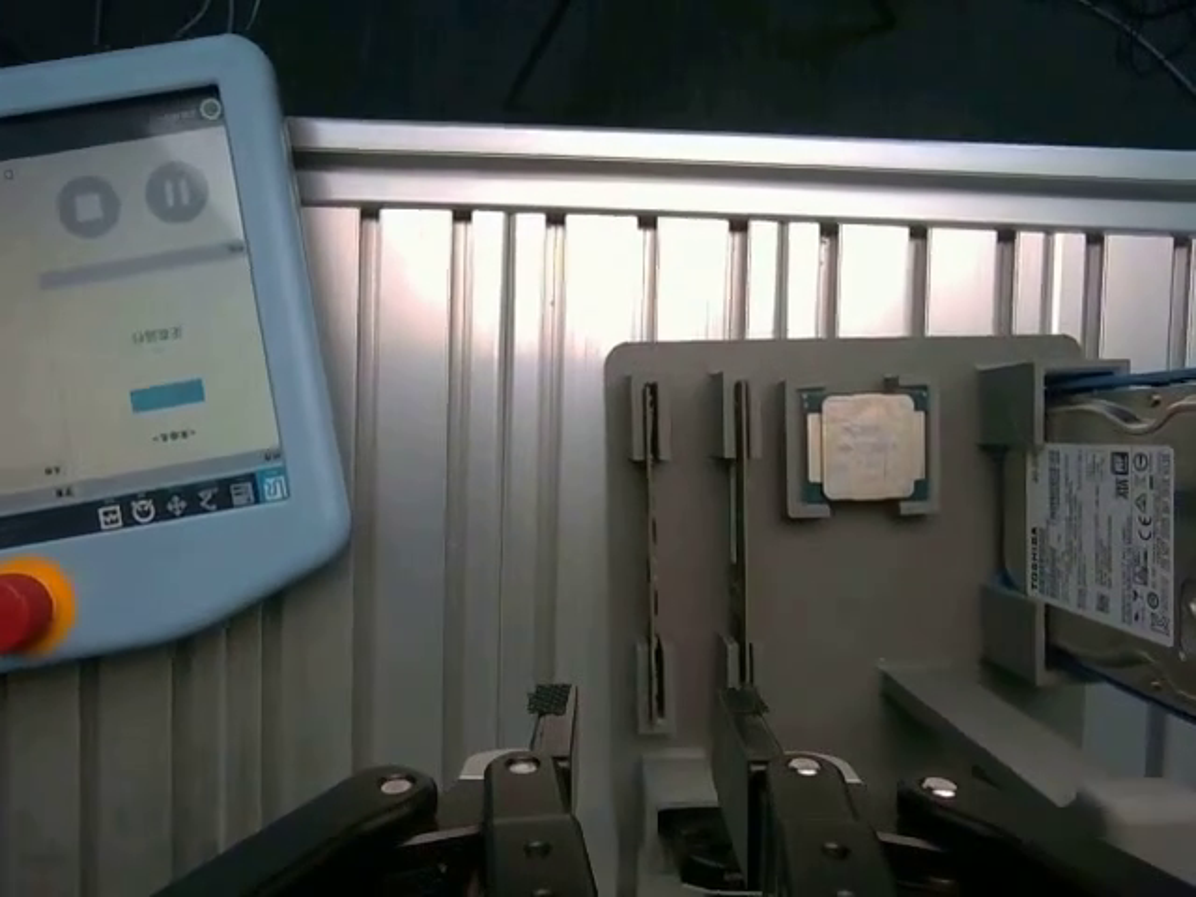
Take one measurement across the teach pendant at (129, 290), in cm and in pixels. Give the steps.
Real size ≈ 22.6 cm
Opposite edges: (93, 56), (182, 636)
Size in the image = sqrt((182 - 93)^2 + (636 - 56)^2) = 587 px
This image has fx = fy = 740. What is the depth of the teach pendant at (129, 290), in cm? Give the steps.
Distance = focal length * real size / size in the image = 740 * 22.6 / 587 = 28.5 cm
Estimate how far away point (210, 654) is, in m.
0.317
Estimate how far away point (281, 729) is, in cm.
31.8
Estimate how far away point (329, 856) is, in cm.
8.2
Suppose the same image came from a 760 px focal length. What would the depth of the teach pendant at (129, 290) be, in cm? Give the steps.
Distance = focal length * real size / size in the image = 760 * 22.6 / 587 = 29.3 cm
